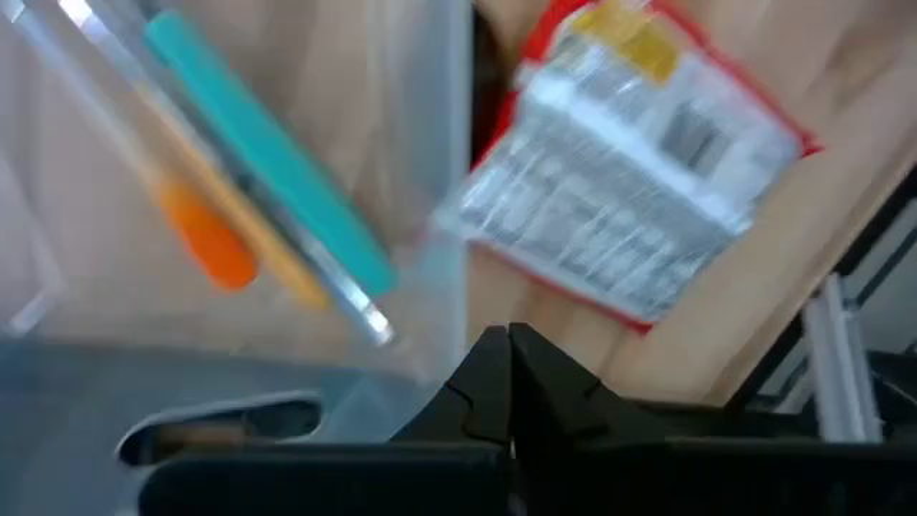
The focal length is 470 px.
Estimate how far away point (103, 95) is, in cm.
14.1
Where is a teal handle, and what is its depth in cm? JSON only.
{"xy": [278, 162], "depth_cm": 14.2}
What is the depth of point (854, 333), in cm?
26.6
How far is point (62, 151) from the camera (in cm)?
14.6
